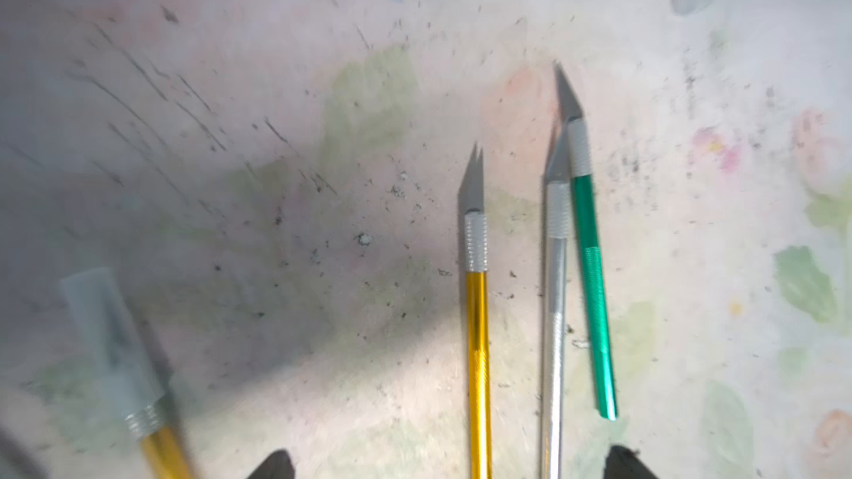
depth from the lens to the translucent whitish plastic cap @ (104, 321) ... 11.5 cm.
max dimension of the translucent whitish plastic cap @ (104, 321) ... 4.1 cm.
